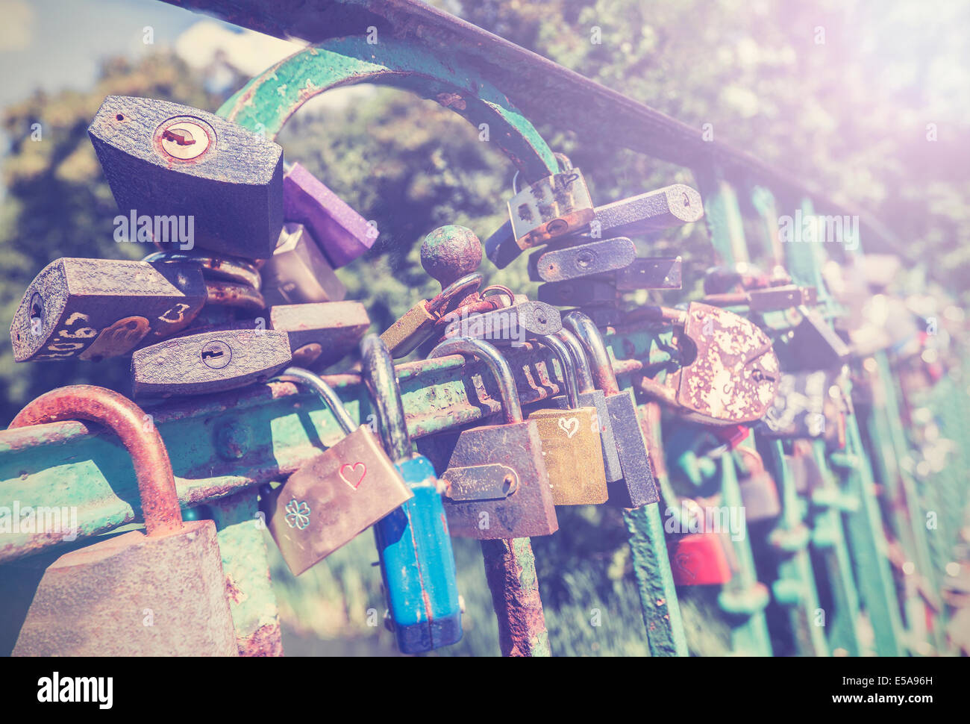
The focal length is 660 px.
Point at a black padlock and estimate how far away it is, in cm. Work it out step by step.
Pixel: (190, 175)
Endpoints: (93, 120), (281, 225)
Size in the image = sqrt((281 - 93)**2 + (225 - 120)**2) = 215 px
Real size ~ 5.4 cm
Depth = focal length * real size / size in the image = 660 * 5.4 / 215 = 16.6 cm
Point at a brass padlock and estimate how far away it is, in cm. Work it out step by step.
Pixel: (333, 489)
Endpoints: (298, 575), (352, 419)
Size in the image = sqrt((352 - 298)**2 + (575 - 419)**2) = 165 px
Real size ~ 4.3 cm
Depth = focal length * real size / size in the image = 660 * 4.3 / 165 = 17.2 cm
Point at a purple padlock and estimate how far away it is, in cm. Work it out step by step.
Pixel: (326, 216)
Endpoints: (284, 174), (362, 254)
Size in the image = sqrt((362 - 284)**2 + (254 - 174)**2) = 112 px
Real size ~ 4.0 cm
Depth = focal length * real size / size in the image = 660 * 4.0 / 112 = 23.6 cm
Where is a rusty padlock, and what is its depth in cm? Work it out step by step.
Pixel: (493, 463)
Endpoints: (469, 339), (507, 537)
Size in the image = sqrt((507 - 469)**2 + (537 - 339)**2) = 202 px
Real size ~ 6.1 cm
Depth = focal length * real size / size in the image = 660 * 6.1 / 202 = 19.9 cm
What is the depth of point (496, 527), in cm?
19.8
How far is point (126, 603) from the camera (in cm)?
14.0
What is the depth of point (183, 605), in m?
0.144
